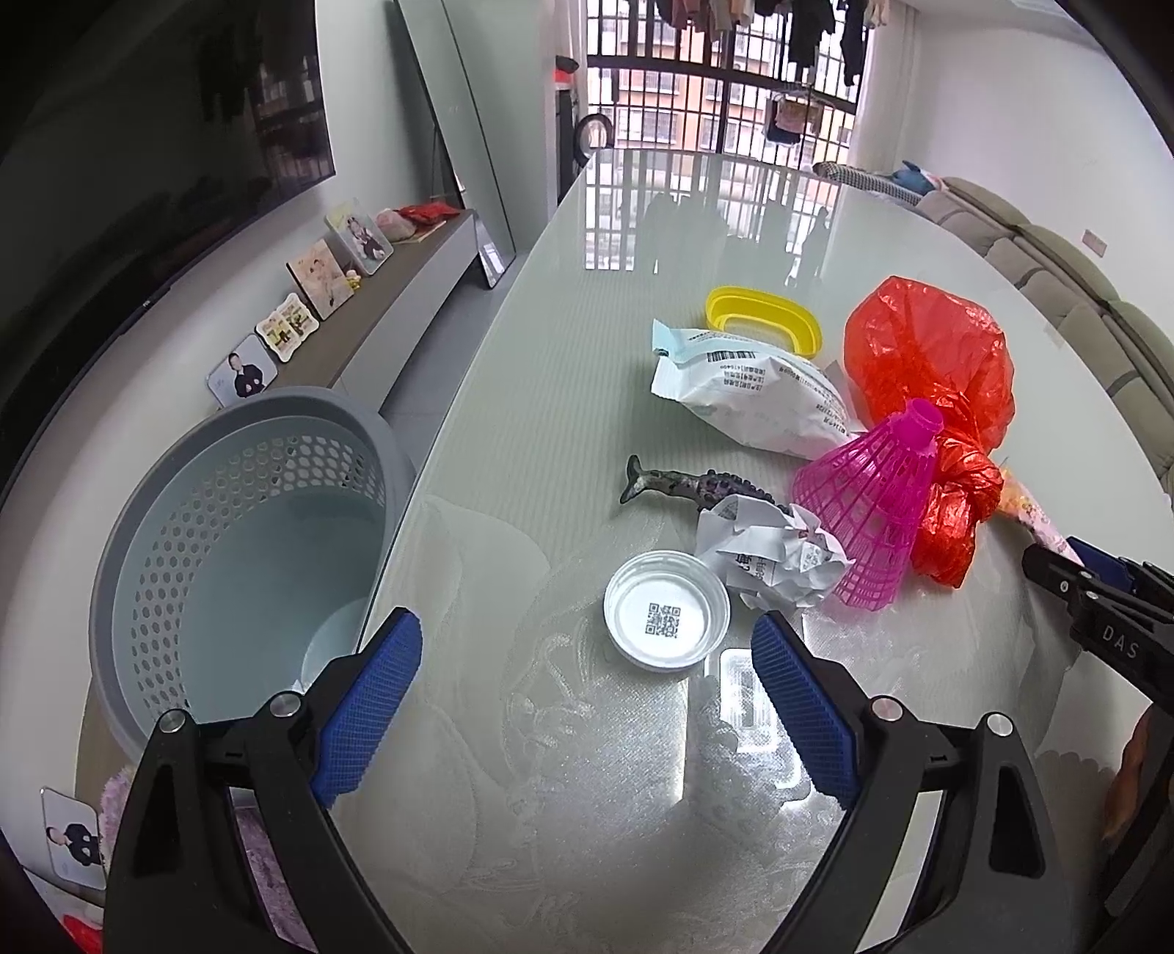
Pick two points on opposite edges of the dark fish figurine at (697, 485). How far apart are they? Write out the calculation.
True size: about 5.4 cm
Edges: (626, 479), (768, 492)
Size in the image = sqrt((768 - 626)^2 + (492 - 479)^2) = 143 px
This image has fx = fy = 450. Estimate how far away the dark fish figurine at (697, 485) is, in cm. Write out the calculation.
Depth = focal length * true size / size in the image = 450 * 5.4 / 143 = 17.0 cm
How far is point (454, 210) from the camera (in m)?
1.38
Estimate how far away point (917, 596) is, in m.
0.15
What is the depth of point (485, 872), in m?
0.09
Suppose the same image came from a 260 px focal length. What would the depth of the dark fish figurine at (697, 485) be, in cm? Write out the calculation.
Depth = focal length * true size / size in the image = 260 * 5.4 / 143 = 9.8 cm
